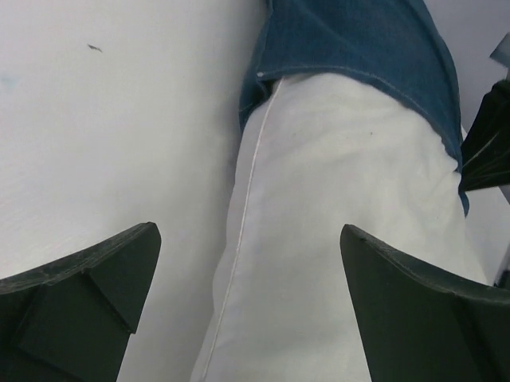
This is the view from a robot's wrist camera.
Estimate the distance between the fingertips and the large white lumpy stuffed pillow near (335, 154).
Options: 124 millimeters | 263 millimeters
124 millimeters
